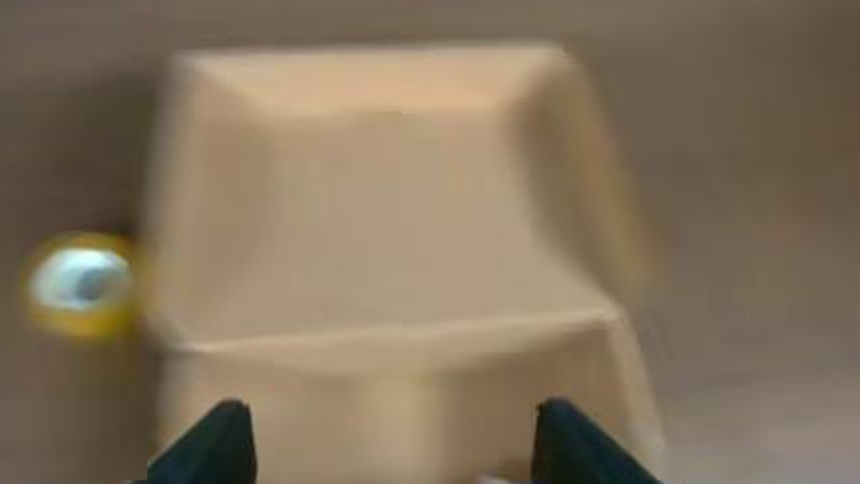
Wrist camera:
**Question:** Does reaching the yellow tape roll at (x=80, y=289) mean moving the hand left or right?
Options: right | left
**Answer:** left

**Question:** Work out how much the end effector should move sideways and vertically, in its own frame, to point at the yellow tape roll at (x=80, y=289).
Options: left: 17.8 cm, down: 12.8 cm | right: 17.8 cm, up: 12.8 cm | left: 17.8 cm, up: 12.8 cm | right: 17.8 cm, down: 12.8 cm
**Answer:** left: 17.8 cm, down: 12.8 cm

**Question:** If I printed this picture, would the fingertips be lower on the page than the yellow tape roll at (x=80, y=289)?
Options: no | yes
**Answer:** yes

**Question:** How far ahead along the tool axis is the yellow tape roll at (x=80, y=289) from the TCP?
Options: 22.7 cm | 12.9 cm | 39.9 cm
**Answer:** 22.7 cm

